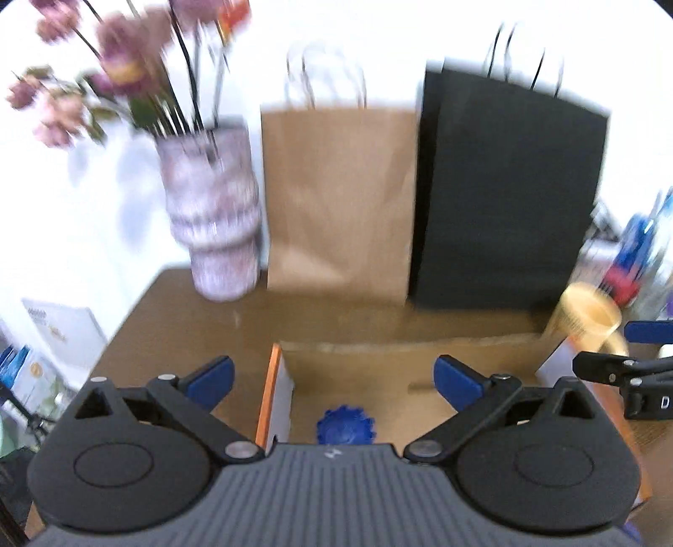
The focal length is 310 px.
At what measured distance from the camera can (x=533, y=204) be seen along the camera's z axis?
1.098 feet

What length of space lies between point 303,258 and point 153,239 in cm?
31.2

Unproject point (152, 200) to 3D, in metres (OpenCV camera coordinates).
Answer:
(-0.324, -0.142, 0.479)

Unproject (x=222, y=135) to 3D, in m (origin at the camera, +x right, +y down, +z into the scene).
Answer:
(-0.130, -0.167, 0.319)

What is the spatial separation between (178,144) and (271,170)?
0.138 m

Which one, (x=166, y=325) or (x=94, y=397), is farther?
(x=166, y=325)

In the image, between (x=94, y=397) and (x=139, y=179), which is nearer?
(x=94, y=397)

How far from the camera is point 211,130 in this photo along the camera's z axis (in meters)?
0.322

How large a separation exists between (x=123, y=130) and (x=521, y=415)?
1.992ft

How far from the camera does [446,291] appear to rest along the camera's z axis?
41.5 centimetres

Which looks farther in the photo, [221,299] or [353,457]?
[221,299]

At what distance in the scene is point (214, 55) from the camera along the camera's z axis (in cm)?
33.9

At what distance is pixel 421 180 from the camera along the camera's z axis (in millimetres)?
370

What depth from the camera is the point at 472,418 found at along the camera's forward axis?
0.070 metres

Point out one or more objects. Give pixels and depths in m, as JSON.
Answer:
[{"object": "mottled vase", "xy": [215, 215], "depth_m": 0.363}, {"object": "brown paper bag", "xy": [337, 198], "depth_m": 0.400}, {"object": "brown desk", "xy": [177, 337], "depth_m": 0.381}, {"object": "blue ridged cap", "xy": [345, 425], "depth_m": 0.266}, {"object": "black paper bag", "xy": [509, 189], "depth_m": 0.330}, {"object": "open cardboard box", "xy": [295, 349], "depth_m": 0.290}]

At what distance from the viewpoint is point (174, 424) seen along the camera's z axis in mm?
70

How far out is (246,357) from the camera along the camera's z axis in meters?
0.363

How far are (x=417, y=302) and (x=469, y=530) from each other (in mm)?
404
